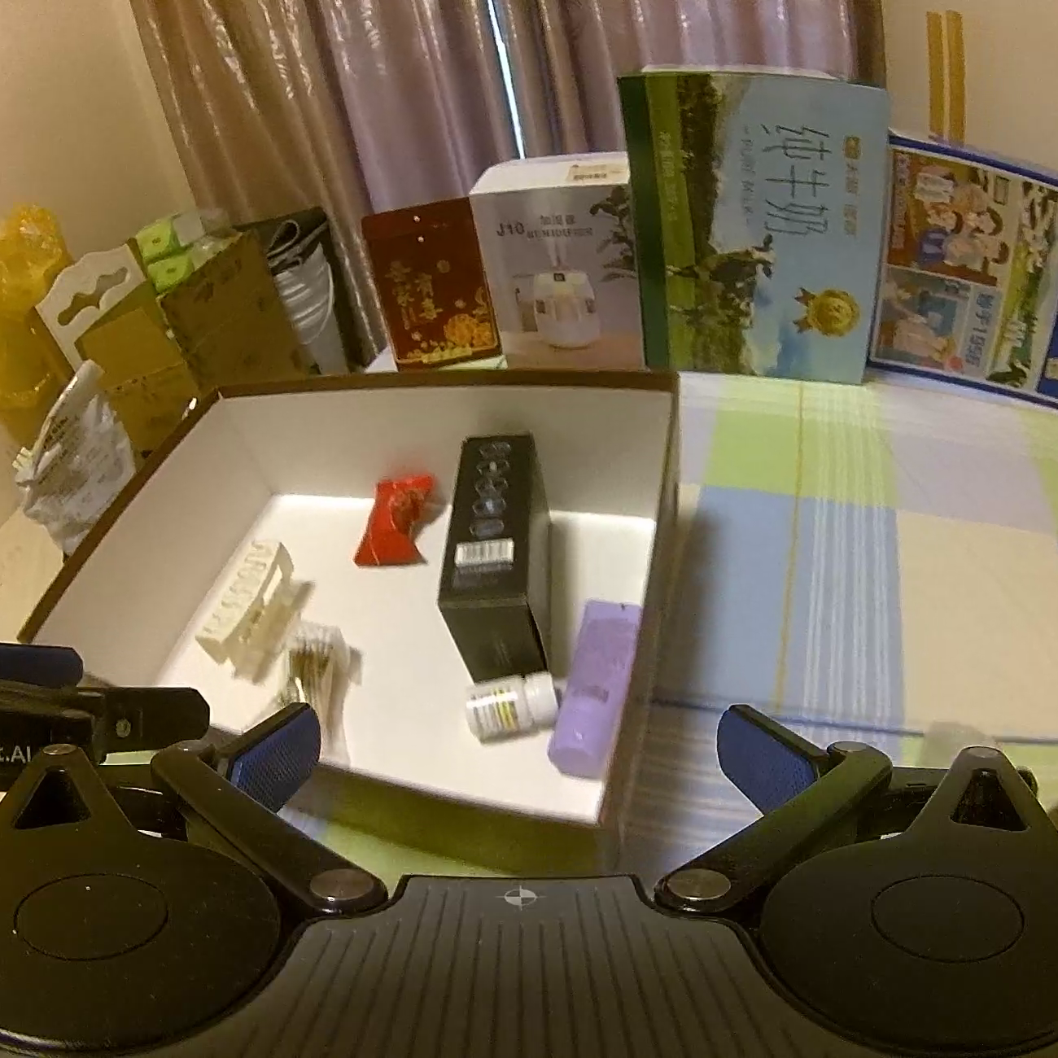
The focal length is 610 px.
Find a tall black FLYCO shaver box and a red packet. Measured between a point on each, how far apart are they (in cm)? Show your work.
Tall black FLYCO shaver box: pixel (496, 553), depth: about 30.2 cm
Red packet: pixel (387, 541), depth: about 40.8 cm
Difference across the image: about 7.9 cm
Depth difference = 40.8 - 30.2 = 10.6 cm
Straight-line distance = sqrt(difference across the image^2 + depth difference^2) = sqrt(7.9^2 + 10.6^2) = 13.2 cm
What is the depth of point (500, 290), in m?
0.506
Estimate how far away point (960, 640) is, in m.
0.300
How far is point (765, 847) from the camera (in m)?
0.063
